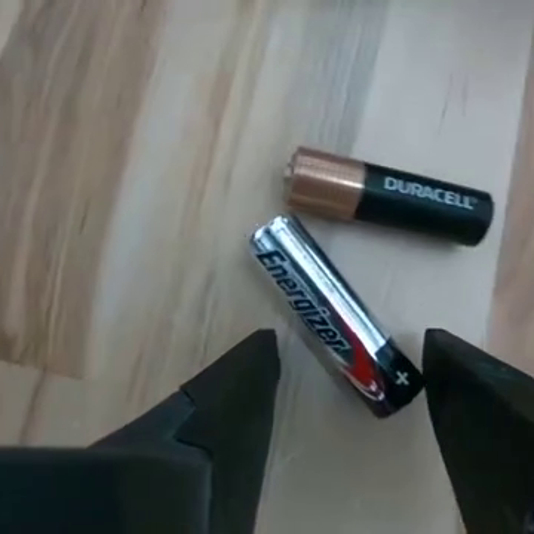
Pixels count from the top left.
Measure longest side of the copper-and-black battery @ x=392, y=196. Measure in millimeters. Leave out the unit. 50
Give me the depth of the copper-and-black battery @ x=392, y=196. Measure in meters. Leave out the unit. 0.110
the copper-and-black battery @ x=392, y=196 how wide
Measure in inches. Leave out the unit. 0.5
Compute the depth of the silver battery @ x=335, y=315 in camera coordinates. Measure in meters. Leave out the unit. 0.103
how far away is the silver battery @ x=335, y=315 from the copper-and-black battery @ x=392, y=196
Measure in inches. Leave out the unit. 1.2
